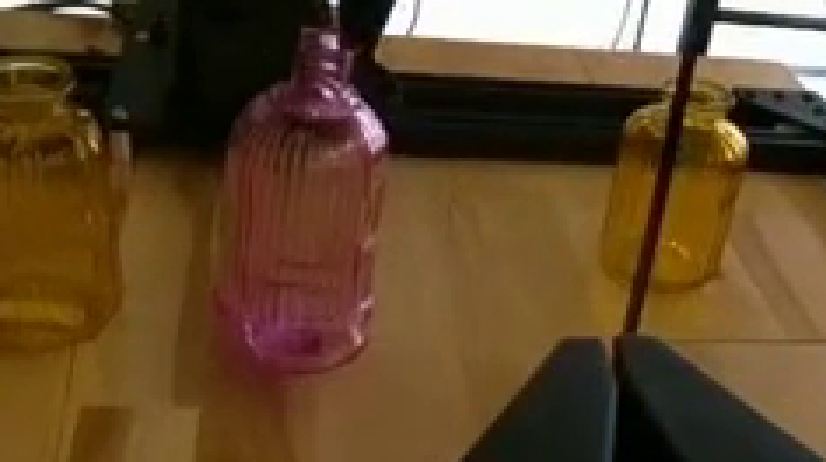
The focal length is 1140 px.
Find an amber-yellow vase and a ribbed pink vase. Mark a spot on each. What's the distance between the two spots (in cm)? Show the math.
Amber-yellow vase: at (40, 169), depth ~ 43.1 cm
Ribbed pink vase: at (302, 169), depth ~ 42.1 cm
Gap across the image ~ 10.2 cm
Depth gap = 43.1 - 42.1 = 1.0 cm
Straight-line distance = sqrt(gap across the image**2 + depth gap**2) = sqrt(10.2**2 + 1.0**2) = 10.2 cm
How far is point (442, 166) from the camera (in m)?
0.65
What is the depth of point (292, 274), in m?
0.44
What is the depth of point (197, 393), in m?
0.45
